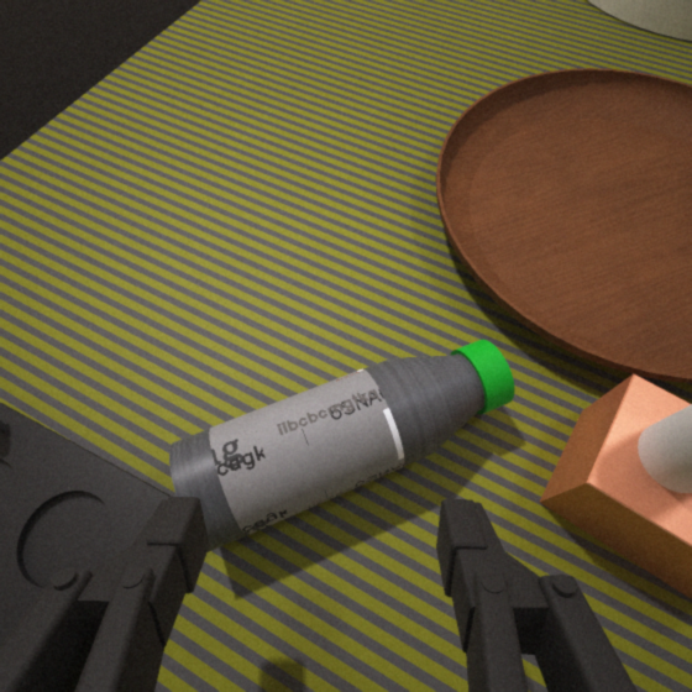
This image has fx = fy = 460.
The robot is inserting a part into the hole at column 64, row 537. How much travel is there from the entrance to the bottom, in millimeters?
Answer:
4
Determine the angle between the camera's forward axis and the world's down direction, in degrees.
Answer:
27
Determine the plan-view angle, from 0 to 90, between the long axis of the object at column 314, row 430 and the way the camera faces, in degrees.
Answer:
67
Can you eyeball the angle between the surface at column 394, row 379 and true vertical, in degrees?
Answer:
73
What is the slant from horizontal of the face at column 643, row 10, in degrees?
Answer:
88
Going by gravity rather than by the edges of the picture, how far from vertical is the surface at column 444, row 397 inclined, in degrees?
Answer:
62
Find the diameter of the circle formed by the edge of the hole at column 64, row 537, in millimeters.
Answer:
36
